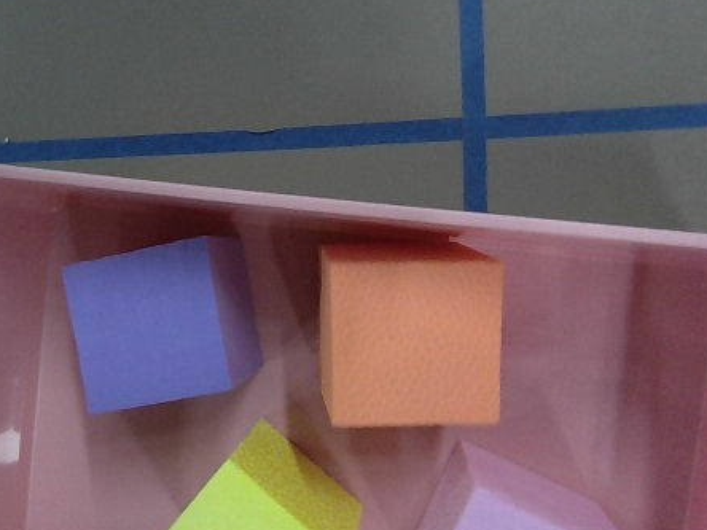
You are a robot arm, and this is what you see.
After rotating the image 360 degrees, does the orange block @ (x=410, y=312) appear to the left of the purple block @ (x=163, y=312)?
no
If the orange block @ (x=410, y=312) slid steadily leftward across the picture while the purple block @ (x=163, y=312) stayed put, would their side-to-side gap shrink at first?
yes
